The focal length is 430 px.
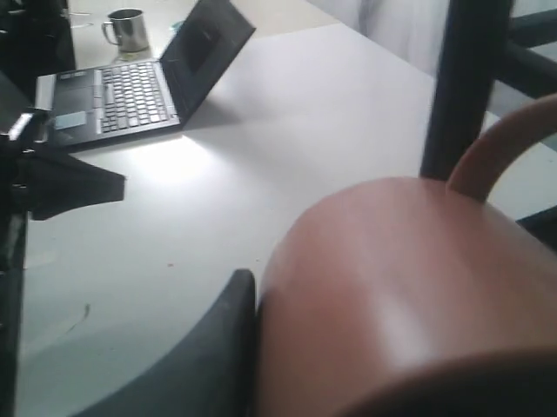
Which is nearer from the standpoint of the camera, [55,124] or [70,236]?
[70,236]

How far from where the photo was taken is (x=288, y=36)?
1.01m

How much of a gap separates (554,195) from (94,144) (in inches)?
26.34

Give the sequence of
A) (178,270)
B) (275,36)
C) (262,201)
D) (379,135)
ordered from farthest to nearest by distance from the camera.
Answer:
1. (275,36)
2. (379,135)
3. (262,201)
4. (178,270)

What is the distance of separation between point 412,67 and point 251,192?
1.491 feet

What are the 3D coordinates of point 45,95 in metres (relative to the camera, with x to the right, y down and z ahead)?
(-0.453, -0.186, 0.847)

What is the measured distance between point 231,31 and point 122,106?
24.1cm

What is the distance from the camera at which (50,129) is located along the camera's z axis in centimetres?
73.9

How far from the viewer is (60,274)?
0.50m

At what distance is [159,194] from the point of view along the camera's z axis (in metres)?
0.59

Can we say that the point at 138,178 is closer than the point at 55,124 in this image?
Yes

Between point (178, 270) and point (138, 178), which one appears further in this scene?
point (138, 178)

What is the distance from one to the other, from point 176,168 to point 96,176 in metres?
0.27

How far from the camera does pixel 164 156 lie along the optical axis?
2.182ft

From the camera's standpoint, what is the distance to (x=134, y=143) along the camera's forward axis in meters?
0.70

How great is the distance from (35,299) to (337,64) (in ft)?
2.18

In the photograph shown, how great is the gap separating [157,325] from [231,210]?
176mm

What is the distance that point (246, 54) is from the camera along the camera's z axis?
3.116 feet

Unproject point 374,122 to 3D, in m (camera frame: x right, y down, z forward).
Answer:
(0.156, -0.110, 0.691)

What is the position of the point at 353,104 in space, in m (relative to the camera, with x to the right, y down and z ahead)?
(0.131, -0.149, 0.740)

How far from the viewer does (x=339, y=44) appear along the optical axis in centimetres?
94.3

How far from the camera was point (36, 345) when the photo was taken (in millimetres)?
429

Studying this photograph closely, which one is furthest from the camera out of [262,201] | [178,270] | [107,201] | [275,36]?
[275,36]
